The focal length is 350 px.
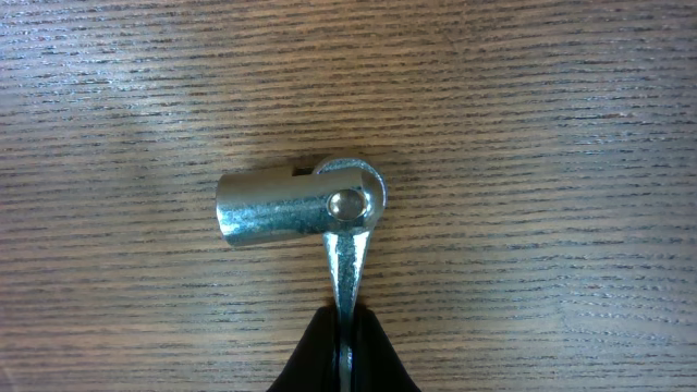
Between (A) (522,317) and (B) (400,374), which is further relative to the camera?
(A) (522,317)

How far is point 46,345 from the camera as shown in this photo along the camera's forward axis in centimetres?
10.3

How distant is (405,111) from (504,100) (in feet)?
0.074

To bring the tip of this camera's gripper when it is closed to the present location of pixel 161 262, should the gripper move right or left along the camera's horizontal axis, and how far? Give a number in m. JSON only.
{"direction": "left", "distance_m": 0.049}

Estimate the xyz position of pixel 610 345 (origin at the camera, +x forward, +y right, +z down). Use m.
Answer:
(0.096, 0.073, 0.042)

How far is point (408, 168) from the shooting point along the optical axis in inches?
3.34

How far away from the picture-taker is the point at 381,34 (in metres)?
0.077

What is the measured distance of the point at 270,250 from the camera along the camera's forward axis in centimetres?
9.2

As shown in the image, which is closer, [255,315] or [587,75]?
[587,75]

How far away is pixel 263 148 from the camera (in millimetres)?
85

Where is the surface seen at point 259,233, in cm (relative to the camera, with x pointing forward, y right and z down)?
(7.6, -1.8, 0.8)

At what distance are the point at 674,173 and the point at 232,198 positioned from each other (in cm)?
10.3

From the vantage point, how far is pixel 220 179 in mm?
79

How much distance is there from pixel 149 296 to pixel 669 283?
139 millimetres

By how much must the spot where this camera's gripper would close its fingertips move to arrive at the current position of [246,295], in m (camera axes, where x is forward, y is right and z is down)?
(0.001, -0.027, -0.007)

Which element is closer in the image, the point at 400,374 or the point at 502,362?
the point at 400,374

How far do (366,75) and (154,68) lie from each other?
0.049 meters

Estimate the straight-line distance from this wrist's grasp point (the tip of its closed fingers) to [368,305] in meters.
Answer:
0.008

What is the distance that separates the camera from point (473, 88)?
3.14 inches

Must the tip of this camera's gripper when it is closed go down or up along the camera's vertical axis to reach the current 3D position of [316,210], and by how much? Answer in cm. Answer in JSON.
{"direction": "up", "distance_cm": 3.2}

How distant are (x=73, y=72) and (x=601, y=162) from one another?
0.126m

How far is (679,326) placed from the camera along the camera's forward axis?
0.094 m

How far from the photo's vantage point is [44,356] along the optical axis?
0.343ft

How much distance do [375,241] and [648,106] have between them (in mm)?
70

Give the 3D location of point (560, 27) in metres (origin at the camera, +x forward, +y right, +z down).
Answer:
(0.075, 0.046, -0.036)
